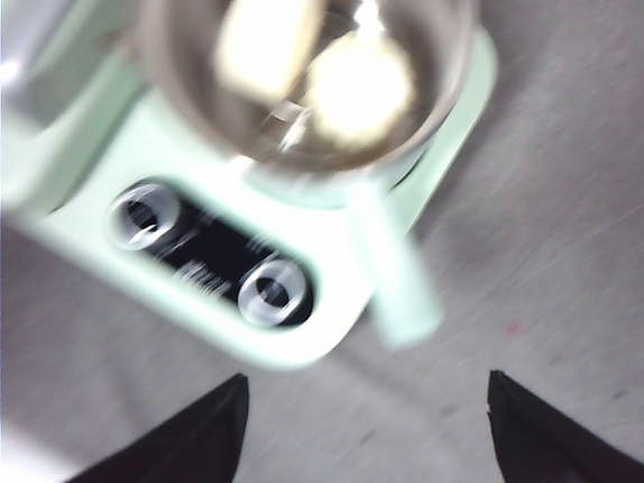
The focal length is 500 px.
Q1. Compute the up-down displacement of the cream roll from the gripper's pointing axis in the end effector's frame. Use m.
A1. The tool-frame vertical offset from the gripper line to the cream roll comes out to 0.08m up.

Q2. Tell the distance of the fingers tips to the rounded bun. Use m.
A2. The distance separating the rounded bun from the fingertips is 0.18m.

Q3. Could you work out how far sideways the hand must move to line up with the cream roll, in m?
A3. The left/right gap between the gripper fingers and the cream roll measures 0.05m to the left.

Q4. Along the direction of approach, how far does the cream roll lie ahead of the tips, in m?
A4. Counting only the direction the gripper points, the cream roll is ahead of the jaw tips by 0.17m.

